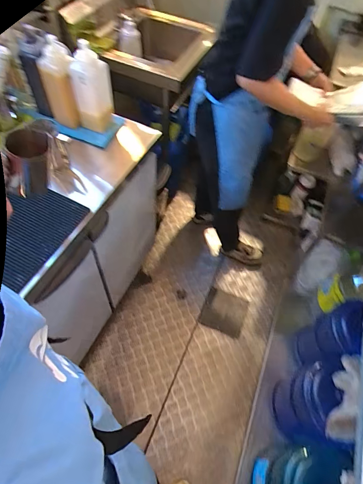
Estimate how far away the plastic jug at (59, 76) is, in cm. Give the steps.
Edges: (50, 34), (63, 125)
Actual size ~ 24.9 cm
Apparent size = sqrt((63 - 50)**2 + (125 - 34)**2) = 92 px
Focal length ~ 300 px
Distance from the camera = focal length * actual size / apparent size = 300 * 24.9 / 92 = 81.2 cm
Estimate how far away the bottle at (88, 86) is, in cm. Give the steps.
Edges: (83, 39), (99, 132)
Actual size ~ 26.1 cm
Apparent size = sqrt((99 - 83)**2 + (132 - 39)**2) = 94 px
Distance from the camera = focal length * actual size / apparent size = 300 * 26.1 / 94 = 83.3 cm
